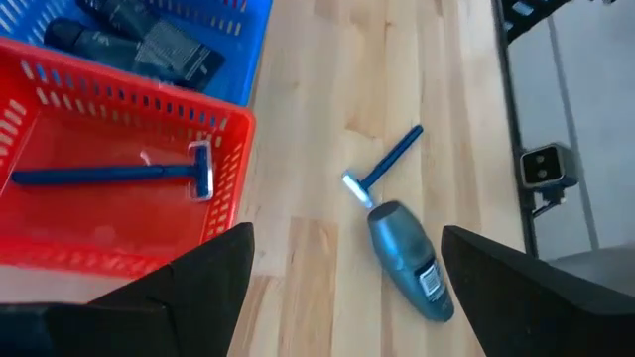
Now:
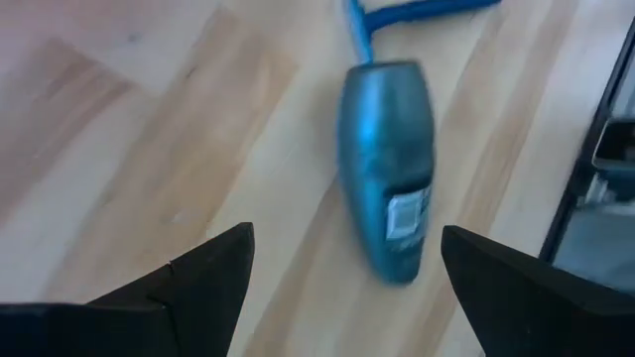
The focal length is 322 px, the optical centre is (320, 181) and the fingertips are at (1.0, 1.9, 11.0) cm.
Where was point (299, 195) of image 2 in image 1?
[368, 294]
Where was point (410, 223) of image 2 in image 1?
[435, 283]
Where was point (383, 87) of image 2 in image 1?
[388, 224]
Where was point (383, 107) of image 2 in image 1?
[394, 233]
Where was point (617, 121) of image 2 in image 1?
[526, 153]
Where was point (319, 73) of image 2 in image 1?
[350, 222]
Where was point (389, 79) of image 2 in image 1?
[390, 219]
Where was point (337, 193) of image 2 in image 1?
[388, 285]
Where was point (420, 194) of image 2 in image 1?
[433, 265]
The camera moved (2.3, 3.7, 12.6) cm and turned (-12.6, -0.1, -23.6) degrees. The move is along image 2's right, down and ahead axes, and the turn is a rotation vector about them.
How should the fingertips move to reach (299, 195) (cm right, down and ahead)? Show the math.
Same point in image 1: (368, 294)
Lens distortion: small
Without the rotation = (368, 294) rotated by (12.6, 0.1, 23.6) degrees = (333, 230)
Parallax in y = 230 - 195 = 35 px
Pixels from centre = 230 - 181 = 49 px
Depth = (focal length * move down - pixels from centre * move ahead) / parallax = (322 * 3.7 - 49 * 12.6) / 35 = (1191.4 - 617.4) / 35 = 574 / 35 = 16.4 cm
Right of the camera = (x - centre x) * depth / focal length = (299 - 320) * 16.4 / 322 = -1.1 cm
Down from the camera = (y - centre y) * depth / focal length = (195 - 181) * 16.4 / 322 = 0.7 cm
Offset = (right, down, depth) - fingertips = (-1.1, 0.7, 16.4) - (1.0, 1.9, 11.0) = (-2.1, -1.2, 5.4) cm
Between the fingers? no
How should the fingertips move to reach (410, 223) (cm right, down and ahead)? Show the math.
Same point in image 1: (435, 283)
Lens distortion: small
Without the rotation = (435, 283) rotated by (12.6, 0.1, 23.6) degrees = (395, 246)
Parallax in y = 246 - 223 = 23 px
Pixels from centre = 246 - 181 = 65 px
Depth = (focal length * move down - pixels from centre * move ahead) / parallax = (322 * 3.7 - 65 * 12.6) / 23 = (1191.4 - 819) / 23 = 372.4 / 23 = 16.2 cm
Right of the camera = (x - centre x) * depth / focal length = (410 - 320) * 16.2 / 322 = 4.5 cm
Down from the camera = (y - centre y) * depth / focal length = (223 - 181) * 16.2 / 322 = 2.1 cm
Offset = (right, down, depth) - fingertips = (4.5, 2.1, 16.2) - (1.0, 1.9, 11.0) = (3.5, 0.2, 5.2) cm
Between the fingers? no
